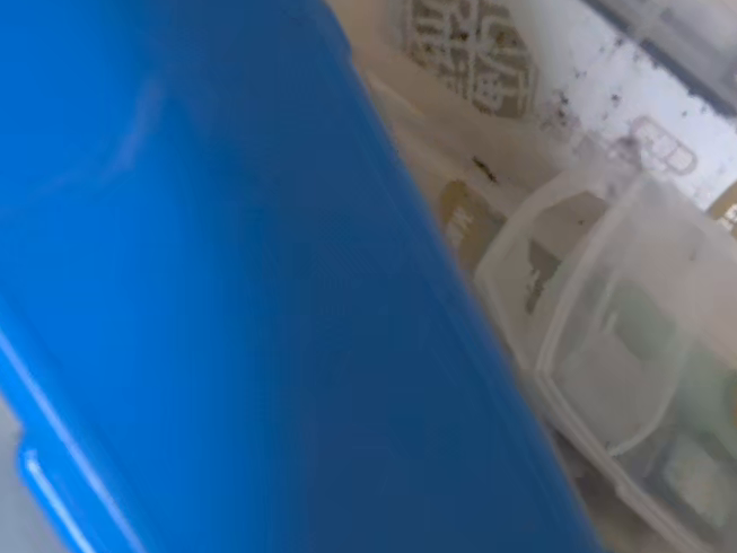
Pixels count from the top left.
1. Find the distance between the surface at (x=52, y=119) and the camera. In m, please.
0.08 metres
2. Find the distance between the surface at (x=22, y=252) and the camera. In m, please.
0.08 metres
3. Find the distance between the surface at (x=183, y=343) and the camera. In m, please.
0.08 metres
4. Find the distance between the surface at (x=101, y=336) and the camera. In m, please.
0.08 metres
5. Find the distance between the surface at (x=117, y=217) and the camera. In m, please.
0.08 metres
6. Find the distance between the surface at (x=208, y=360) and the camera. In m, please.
0.08 metres
